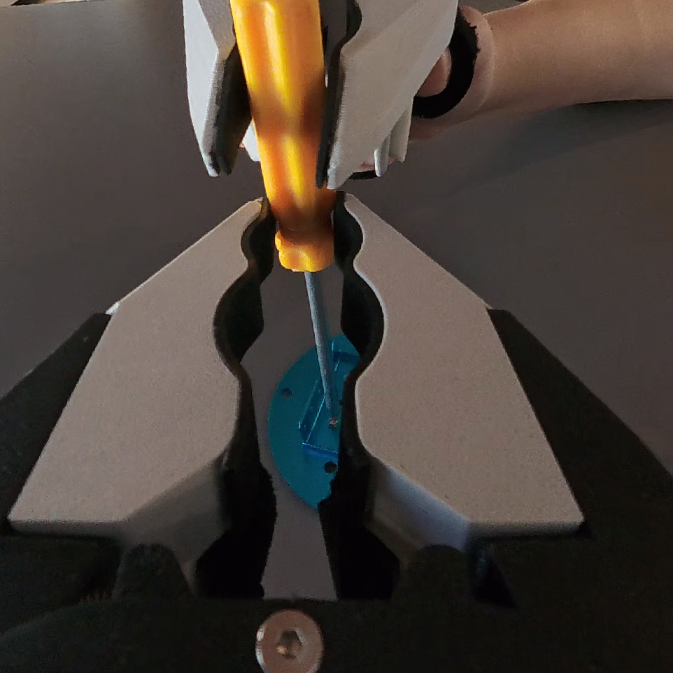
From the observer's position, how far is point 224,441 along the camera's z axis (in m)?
0.075

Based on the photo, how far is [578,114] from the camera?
13.08 inches

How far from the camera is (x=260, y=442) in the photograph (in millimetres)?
212

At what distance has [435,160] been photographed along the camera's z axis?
312 mm

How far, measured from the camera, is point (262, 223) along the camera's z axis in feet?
0.388

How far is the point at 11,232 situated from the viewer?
305 millimetres

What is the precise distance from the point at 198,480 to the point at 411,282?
2.03 inches

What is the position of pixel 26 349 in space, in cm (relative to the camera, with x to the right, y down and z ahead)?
(-14.0, 0.3, 24.9)

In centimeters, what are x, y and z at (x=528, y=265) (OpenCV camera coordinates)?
(8.5, -3.5, 25.5)

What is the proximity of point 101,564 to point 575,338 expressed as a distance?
0.203 meters

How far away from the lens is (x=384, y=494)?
0.242 feet

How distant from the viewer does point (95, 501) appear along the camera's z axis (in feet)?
0.225

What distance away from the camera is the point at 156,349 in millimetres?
88

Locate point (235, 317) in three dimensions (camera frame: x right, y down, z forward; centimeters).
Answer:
(-1.8, -0.4, 9.9)

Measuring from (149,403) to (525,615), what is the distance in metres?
0.051
